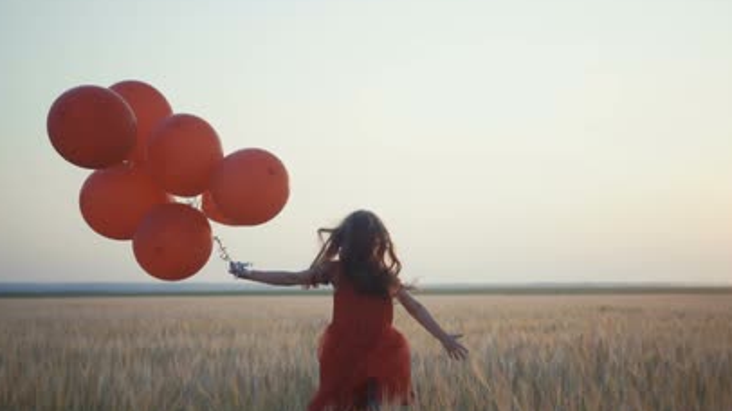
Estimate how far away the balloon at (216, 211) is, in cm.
384.2
